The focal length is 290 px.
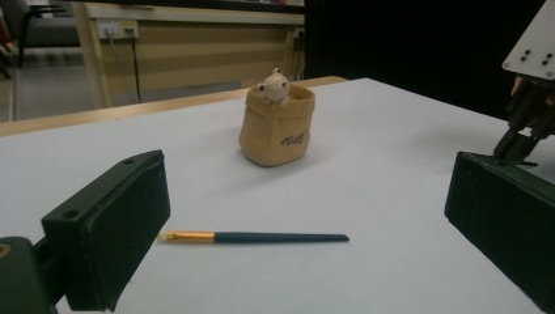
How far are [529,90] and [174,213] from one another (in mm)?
424

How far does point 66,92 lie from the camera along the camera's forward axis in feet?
7.51

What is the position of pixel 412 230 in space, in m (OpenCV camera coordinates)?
(0.121, 0.066, 0.253)

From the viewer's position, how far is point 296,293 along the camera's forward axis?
0.619 ft

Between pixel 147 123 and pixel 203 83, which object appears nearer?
pixel 147 123

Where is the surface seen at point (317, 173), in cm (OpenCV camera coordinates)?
(4.5, 1.8, 32.2)

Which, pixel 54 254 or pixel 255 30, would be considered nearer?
pixel 54 254

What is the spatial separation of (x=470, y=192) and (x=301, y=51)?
2.07 meters

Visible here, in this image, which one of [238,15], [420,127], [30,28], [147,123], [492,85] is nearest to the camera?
[147,123]

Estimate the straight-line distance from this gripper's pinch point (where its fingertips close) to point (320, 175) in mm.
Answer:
211

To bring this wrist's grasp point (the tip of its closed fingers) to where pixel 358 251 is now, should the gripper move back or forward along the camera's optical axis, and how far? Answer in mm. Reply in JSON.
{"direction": "forward", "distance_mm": 114}

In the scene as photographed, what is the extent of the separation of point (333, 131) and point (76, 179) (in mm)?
324

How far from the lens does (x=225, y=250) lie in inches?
8.42

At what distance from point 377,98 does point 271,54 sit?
150.0 centimetres

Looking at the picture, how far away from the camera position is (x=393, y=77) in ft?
4.40

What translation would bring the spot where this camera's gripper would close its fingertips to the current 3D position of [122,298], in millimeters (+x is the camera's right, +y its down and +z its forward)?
(-105, 86, 62)

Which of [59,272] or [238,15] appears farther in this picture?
[238,15]

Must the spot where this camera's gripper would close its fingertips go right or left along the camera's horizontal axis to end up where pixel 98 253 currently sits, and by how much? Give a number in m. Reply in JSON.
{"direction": "left", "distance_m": 0.048}

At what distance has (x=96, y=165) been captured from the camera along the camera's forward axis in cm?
29.4

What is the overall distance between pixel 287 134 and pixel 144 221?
0.24 meters

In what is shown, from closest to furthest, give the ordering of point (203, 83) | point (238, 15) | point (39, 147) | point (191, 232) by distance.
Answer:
point (191, 232)
point (39, 147)
point (238, 15)
point (203, 83)

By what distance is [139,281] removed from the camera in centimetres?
18.5

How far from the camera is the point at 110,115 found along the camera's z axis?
1.445 feet

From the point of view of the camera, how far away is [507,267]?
7.3 cm

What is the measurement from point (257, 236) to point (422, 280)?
0.415 feet

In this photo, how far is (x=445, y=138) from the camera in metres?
0.45

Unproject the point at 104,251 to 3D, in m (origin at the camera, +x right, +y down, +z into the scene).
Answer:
(-0.037, 0.021, 0.061)
